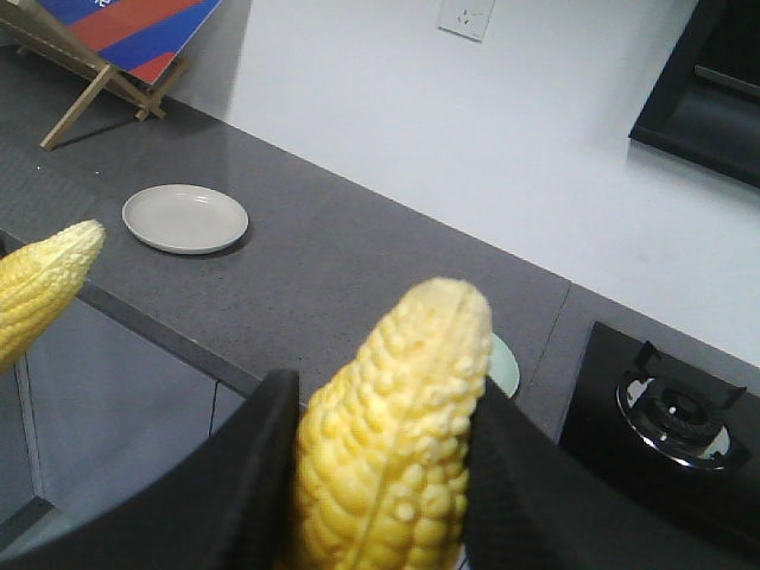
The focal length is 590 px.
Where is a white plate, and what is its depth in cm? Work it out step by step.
Pixel: (178, 219)
Endpoints: (124, 219), (247, 219)
Apparent size = 247 − 124 = 123 px
Real size ≈ 19.4 cm
Depth = focal length × real size / apparent size = 590 × 19.4 / 123 = 93.1 cm
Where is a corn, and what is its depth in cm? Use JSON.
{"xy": [384, 432], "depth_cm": 9.6}
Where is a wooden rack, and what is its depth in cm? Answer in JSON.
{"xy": [36, 29], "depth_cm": 104.5}
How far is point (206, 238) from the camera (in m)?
0.98
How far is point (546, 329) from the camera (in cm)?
101.1
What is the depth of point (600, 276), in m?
1.14
